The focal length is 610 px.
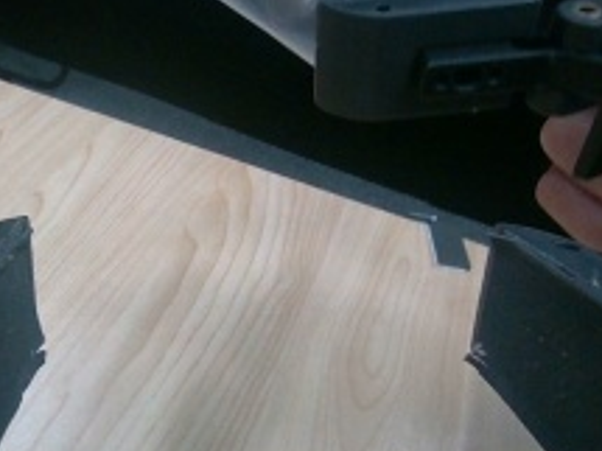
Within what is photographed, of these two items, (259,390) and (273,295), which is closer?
(259,390)

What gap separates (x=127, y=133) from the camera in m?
0.440

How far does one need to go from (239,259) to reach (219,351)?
72 millimetres

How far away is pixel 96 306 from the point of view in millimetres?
309

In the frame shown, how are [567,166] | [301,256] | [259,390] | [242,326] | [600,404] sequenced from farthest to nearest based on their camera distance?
[301,256] → [242,326] → [259,390] → [567,166] → [600,404]

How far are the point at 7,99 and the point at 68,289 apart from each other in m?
0.208

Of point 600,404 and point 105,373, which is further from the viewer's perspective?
point 105,373

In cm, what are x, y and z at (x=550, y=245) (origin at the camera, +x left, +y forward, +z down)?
(-3.4, 9.1, 0.3)

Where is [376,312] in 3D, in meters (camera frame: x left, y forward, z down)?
(-0.042, 0.358, 0.050)

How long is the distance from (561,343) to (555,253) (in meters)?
0.012

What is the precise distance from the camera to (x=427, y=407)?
0.315 metres

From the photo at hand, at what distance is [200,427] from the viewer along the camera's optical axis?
0.891 ft

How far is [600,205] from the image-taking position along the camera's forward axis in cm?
19.7

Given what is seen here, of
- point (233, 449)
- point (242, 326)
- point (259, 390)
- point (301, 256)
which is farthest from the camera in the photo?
point (301, 256)

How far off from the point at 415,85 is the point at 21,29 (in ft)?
4.800

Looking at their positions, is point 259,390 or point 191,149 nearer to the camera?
point 259,390

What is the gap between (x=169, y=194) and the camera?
395 mm

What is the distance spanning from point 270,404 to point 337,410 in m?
0.033

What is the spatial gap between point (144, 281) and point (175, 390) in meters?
0.074

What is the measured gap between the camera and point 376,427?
298mm

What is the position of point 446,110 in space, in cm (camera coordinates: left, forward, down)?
(-2.9, 13.0, -2.3)

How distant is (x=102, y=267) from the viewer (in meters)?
0.331

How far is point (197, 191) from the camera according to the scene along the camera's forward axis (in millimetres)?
406
